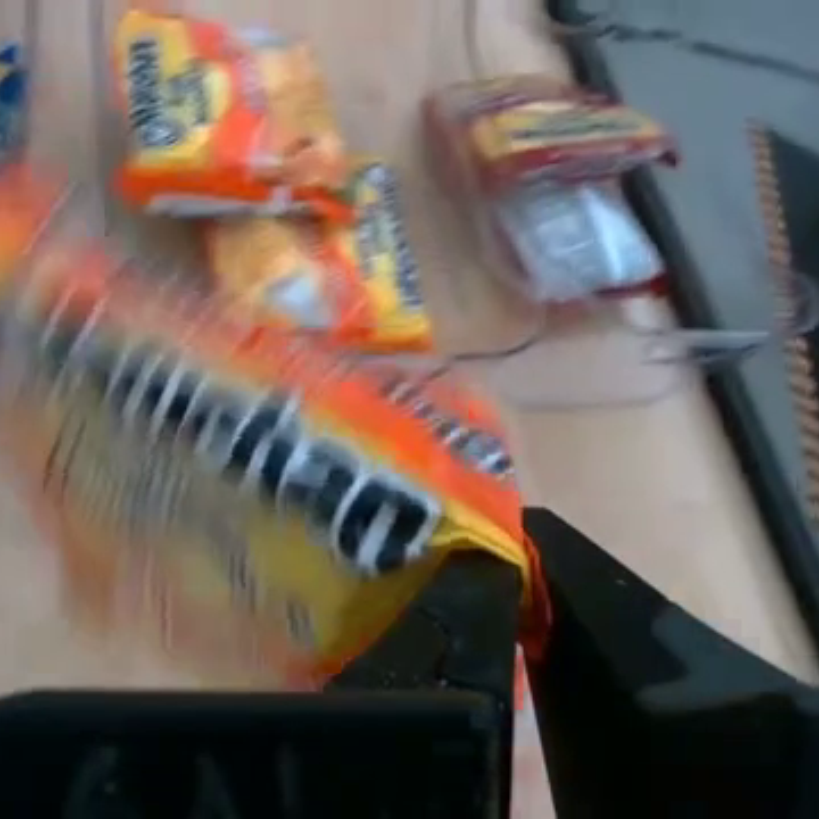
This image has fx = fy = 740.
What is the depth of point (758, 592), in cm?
43.7
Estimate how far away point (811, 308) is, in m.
2.113
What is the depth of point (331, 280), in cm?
35.1
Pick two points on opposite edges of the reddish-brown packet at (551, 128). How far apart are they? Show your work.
Real span ≈ 13.5 cm
Edge pixels: (434, 143), (646, 116)
Span in pixels = √((646 - 434)² + (143 - 116)²) = 214 px
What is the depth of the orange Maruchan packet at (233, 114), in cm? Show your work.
Real span ≈ 9.7 cm
Edge pixels: (124, 111), (333, 117)
Span in pixels = √((333 - 124)² + (117 - 111)²) = 209 px
Distance from the camera = focal length · real span / span in pixels = 740 · 9.7 / 209 = 34.3 cm
